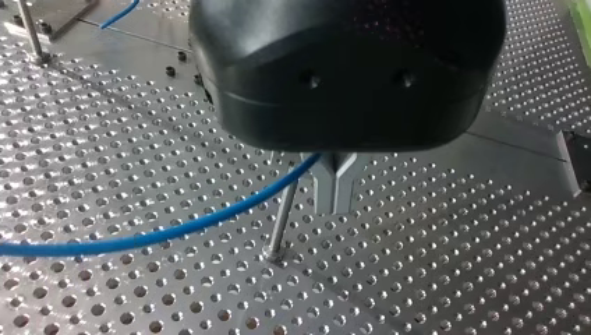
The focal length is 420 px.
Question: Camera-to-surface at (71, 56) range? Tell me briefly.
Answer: Estimated at 17.3 in.

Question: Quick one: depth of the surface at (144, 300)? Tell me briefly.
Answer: Estimated at 11.4 in.

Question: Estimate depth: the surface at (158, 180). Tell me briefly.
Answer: Close to 14.1 in.

